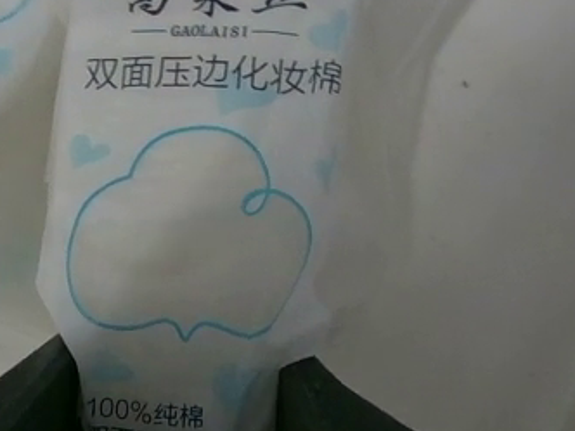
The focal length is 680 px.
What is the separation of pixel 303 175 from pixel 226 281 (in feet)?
0.07

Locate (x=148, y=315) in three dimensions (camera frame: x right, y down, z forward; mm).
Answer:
(-24, 17, 114)

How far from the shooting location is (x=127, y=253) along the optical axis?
0.12 meters

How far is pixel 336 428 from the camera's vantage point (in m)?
0.09

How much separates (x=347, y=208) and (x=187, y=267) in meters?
0.03

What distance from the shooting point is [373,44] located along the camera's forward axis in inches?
5.03

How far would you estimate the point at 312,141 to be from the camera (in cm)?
12.0

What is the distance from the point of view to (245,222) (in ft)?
0.39

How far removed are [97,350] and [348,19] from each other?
73 millimetres

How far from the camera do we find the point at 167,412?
115 millimetres

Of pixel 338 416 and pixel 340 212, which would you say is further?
pixel 340 212

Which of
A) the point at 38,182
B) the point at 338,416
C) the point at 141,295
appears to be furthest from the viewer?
the point at 38,182

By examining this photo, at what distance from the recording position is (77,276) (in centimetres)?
11.6

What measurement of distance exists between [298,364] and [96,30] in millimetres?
72

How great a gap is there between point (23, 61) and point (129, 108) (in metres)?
0.04

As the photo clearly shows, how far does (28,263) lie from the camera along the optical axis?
157 mm

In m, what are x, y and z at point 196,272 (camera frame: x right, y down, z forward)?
(-0.016, 0.010, 0.116)

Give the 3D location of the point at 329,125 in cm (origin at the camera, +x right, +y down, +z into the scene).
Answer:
(0.7, -1.5, 12.1)

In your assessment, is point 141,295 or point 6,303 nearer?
point 141,295

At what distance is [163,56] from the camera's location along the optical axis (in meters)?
0.12

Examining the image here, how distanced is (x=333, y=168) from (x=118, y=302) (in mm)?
44

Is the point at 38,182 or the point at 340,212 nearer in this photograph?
the point at 340,212

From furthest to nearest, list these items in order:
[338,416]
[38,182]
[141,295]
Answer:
[38,182]
[141,295]
[338,416]
